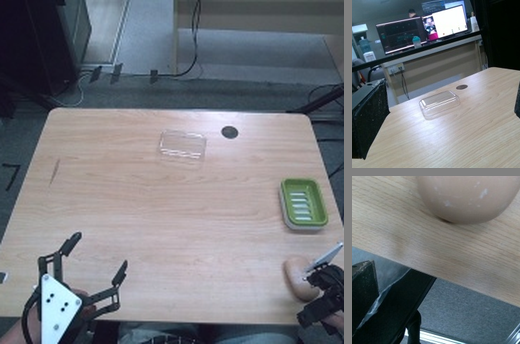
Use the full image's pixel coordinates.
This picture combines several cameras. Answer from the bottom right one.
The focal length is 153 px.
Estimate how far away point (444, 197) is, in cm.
7.3
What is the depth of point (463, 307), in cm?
97.0
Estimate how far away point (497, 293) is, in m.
0.125
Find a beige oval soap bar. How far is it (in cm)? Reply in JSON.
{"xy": [470, 197], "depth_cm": 7.2}
